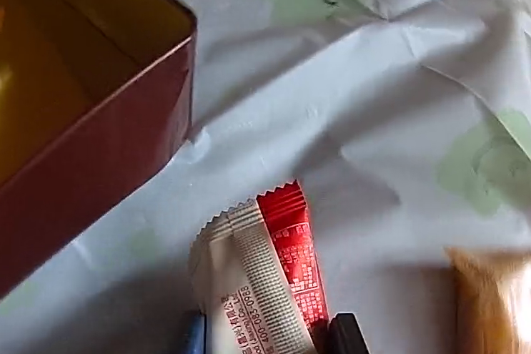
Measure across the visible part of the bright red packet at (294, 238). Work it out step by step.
Actual span ≈ 4.3 cm
Edge pixels: (276, 188), (327, 325)
Apparent span = √((327 − 276)² + (325 − 188)²) = 146 px
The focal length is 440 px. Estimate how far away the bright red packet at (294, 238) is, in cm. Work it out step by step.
Depth = focal length × actual span / apparent span = 440 × 4.3 / 146 = 13.0 cm
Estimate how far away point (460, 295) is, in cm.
14.8
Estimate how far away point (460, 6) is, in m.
0.213
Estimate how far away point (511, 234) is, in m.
0.165
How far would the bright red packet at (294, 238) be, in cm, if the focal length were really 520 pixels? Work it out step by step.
Depth = focal length × actual span / apparent span = 520 × 4.3 / 146 = 15.3 cm
